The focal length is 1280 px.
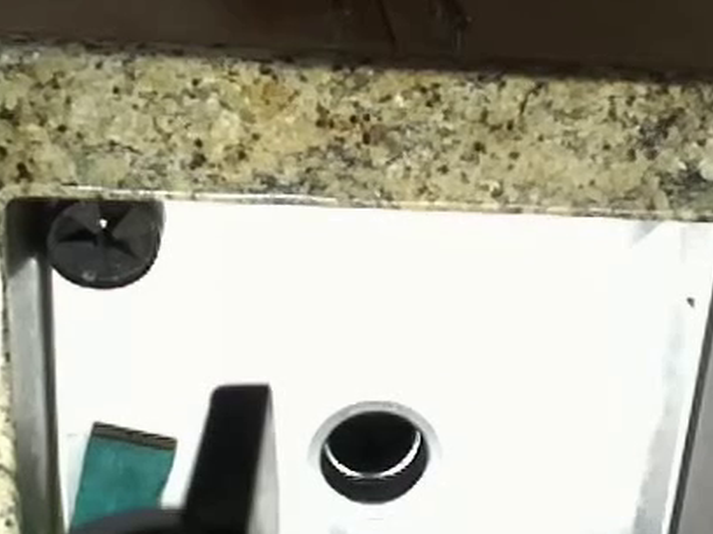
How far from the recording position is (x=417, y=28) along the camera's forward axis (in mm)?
926

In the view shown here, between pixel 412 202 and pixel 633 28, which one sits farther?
pixel 633 28

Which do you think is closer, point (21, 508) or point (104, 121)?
point (104, 121)

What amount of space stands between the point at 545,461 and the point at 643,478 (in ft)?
0.290

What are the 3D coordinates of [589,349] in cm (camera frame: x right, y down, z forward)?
(19.0, 6.7, 104.0)

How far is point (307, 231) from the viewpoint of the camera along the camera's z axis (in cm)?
98.4

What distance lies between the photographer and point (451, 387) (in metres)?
1.049

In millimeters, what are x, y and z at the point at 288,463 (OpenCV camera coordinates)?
(-57, 164, 1068)

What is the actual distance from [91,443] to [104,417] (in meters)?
0.024

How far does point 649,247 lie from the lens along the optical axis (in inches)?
39.60

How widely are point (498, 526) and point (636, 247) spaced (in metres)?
0.277

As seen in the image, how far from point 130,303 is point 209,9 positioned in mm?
232

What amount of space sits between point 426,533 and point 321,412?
0.151 metres

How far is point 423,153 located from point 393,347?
0.267 metres

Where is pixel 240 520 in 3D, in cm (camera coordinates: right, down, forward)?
(-1.1, 2.5, 12.5)

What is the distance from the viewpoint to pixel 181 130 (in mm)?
788

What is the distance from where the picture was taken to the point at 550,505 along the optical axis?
1097 millimetres

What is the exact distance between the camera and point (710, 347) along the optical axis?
3.348ft

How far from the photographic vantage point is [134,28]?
83.8 cm

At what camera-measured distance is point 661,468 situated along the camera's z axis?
1086mm
